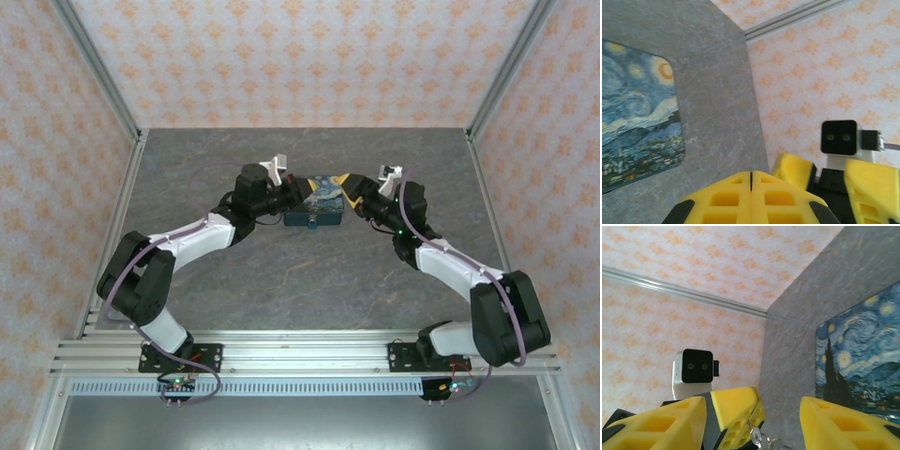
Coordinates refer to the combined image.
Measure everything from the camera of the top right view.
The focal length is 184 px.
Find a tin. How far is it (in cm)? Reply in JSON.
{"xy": [634, 126], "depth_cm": 17.0}
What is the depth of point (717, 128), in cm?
41.4
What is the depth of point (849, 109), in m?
0.595
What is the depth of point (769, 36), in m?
0.714
